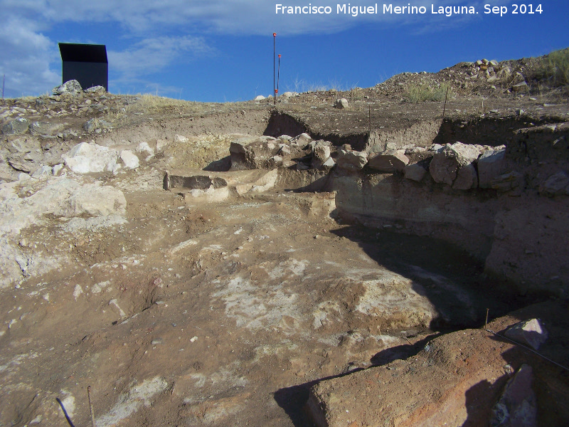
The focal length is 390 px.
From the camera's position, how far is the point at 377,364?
2.46 m

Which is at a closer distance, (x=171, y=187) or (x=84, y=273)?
(x=84, y=273)

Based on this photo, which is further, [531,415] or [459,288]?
[459,288]

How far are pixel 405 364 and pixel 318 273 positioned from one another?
1.38 m

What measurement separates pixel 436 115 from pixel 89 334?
5917 millimetres

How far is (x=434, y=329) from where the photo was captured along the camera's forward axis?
2.88 m

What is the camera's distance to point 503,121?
5418 millimetres

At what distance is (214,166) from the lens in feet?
22.6

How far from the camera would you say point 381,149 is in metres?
5.37

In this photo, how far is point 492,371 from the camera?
2.09 meters

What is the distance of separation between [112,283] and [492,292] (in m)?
3.32

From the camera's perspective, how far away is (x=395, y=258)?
12.7 feet

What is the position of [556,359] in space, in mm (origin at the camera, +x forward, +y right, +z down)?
(2084, 1466, 787)

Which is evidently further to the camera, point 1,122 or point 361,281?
point 1,122

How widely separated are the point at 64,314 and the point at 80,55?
1107 cm

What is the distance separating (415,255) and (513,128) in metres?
2.79

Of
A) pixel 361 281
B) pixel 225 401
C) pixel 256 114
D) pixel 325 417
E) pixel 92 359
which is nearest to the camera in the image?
pixel 325 417

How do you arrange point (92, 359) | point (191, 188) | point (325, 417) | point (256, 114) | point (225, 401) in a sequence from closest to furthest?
point (325, 417) → point (225, 401) → point (92, 359) → point (191, 188) → point (256, 114)

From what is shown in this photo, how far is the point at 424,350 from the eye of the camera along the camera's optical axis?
228 centimetres

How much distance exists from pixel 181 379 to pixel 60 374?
88cm

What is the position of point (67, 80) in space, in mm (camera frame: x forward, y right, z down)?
(11445, -6408, -3925)

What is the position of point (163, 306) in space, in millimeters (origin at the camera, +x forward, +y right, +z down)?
(3168, -987, 760)

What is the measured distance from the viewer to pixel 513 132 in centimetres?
339
